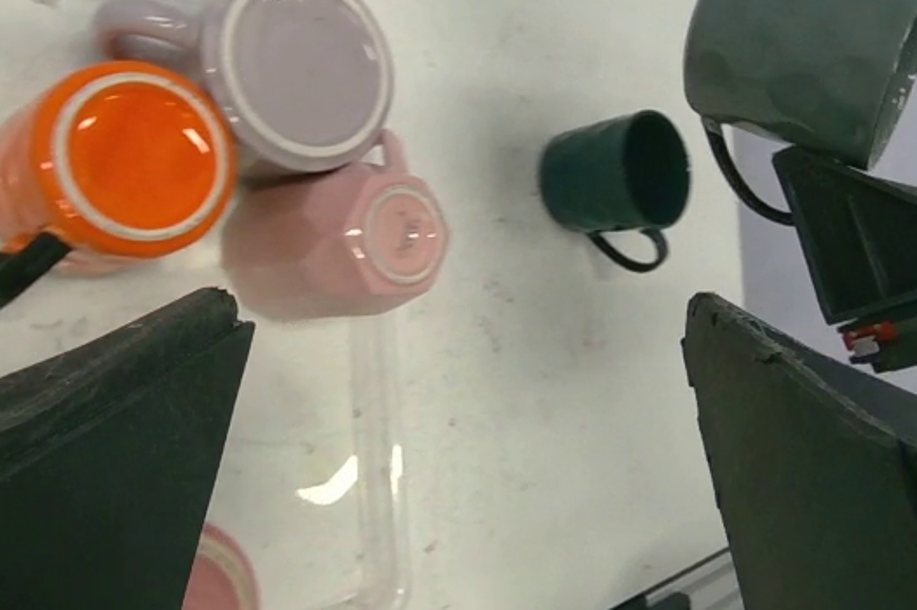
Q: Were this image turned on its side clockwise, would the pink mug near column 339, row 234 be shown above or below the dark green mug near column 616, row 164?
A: Above
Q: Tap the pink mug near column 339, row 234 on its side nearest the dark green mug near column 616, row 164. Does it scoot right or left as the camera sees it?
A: Left
